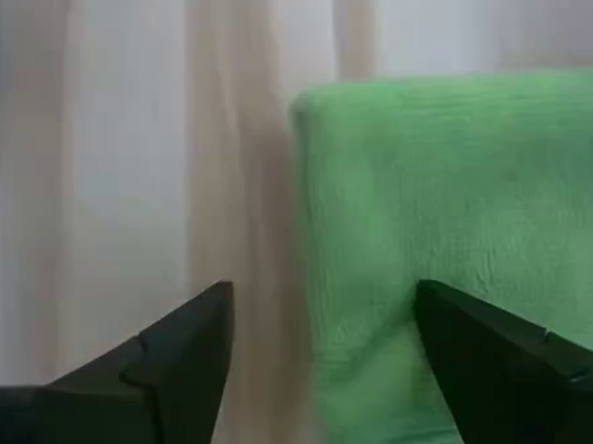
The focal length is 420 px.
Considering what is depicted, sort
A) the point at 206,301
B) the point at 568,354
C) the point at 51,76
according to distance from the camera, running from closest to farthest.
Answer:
the point at 568,354, the point at 206,301, the point at 51,76

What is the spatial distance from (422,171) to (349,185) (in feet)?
0.065

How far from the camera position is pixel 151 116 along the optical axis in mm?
113

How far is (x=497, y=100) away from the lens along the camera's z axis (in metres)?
0.111

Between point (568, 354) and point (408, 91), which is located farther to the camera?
point (408, 91)

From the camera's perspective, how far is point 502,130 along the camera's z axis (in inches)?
4.38

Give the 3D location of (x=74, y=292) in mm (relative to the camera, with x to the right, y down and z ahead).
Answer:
(-56, 18, 105)

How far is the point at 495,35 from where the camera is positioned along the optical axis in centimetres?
12.8

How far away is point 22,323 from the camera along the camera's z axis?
102mm

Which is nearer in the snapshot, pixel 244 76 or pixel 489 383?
pixel 489 383

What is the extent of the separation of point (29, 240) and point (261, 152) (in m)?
0.064

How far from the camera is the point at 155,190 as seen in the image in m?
0.110

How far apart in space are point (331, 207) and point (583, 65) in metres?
0.095

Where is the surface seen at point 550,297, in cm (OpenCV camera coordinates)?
(6.6, 2.0, 11.0)

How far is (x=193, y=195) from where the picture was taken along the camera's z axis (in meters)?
0.111

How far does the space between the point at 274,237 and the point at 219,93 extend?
0.140 feet

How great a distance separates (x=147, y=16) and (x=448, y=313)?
111 millimetres

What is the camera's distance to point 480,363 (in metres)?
0.084

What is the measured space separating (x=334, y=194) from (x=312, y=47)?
0.047 metres

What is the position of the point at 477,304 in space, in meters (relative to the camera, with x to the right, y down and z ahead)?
(0.038, 0.017, 0.090)

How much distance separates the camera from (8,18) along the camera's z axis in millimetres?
112

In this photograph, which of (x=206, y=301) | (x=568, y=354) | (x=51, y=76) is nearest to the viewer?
(x=568, y=354)
